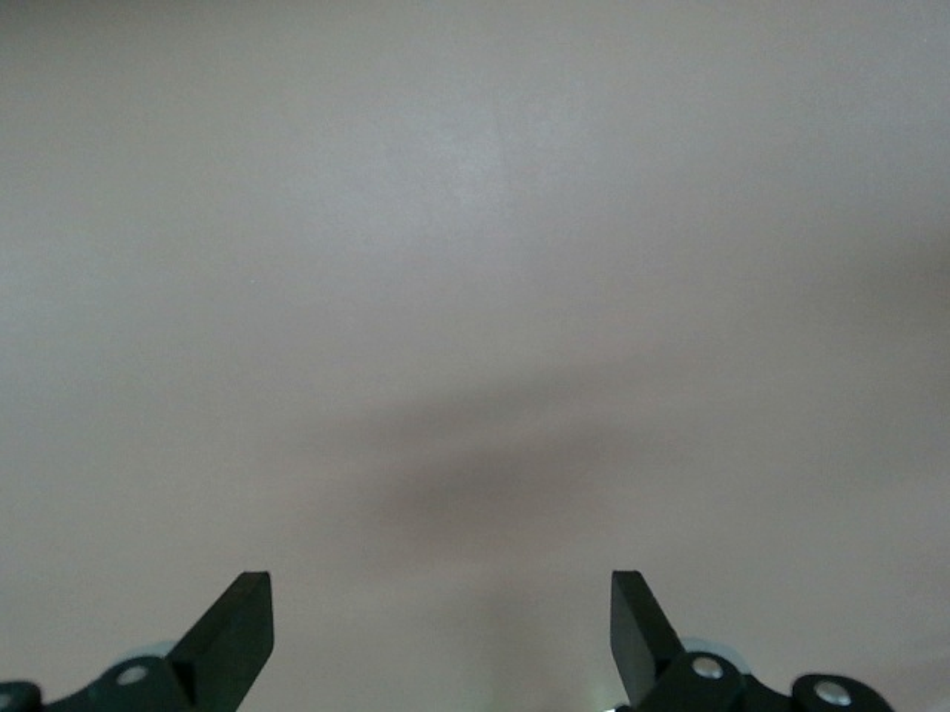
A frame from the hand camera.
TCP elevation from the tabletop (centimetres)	43
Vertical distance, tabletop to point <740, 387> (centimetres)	0
